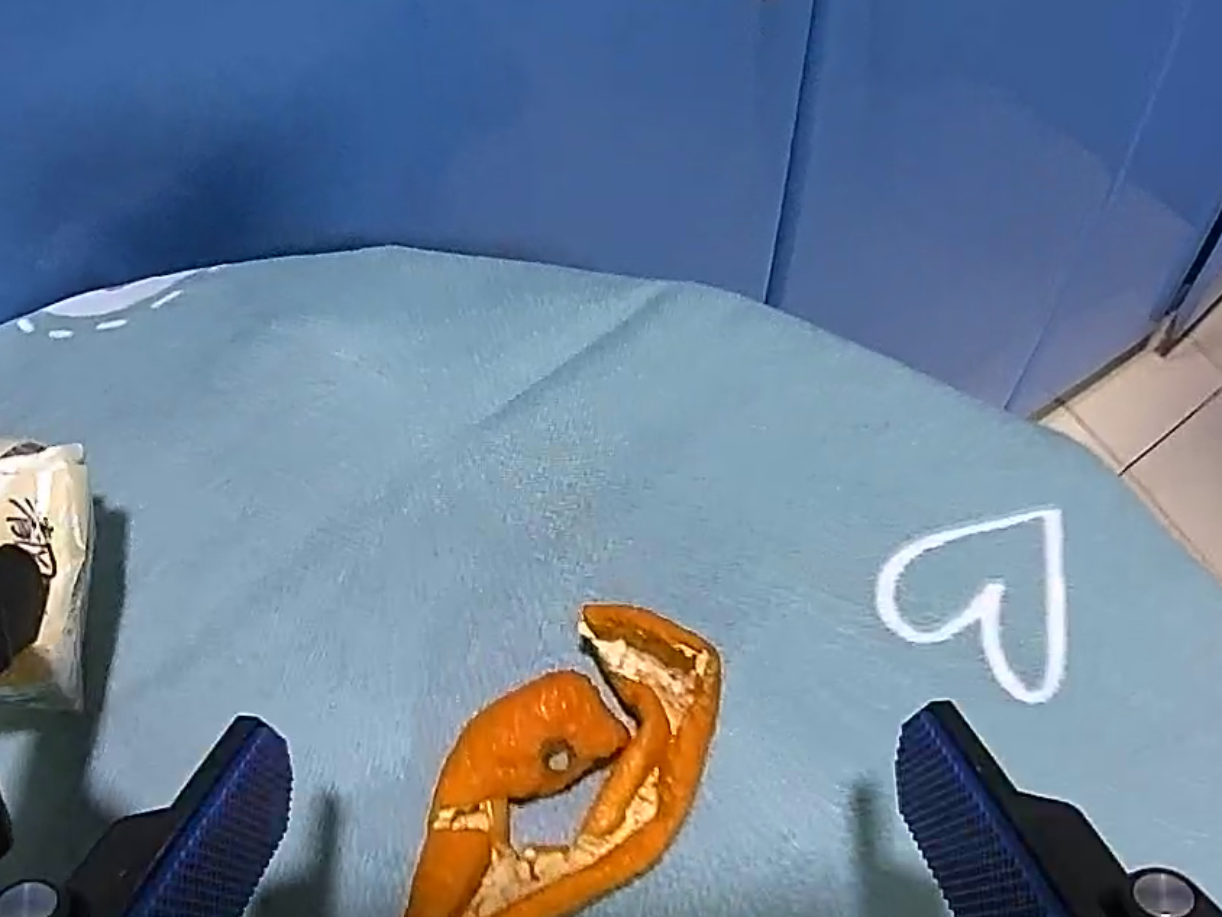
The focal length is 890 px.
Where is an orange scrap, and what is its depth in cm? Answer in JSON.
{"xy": [477, 890], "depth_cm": 12.6}
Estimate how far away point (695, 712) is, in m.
0.134
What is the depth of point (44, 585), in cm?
14.1
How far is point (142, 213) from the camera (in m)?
0.239
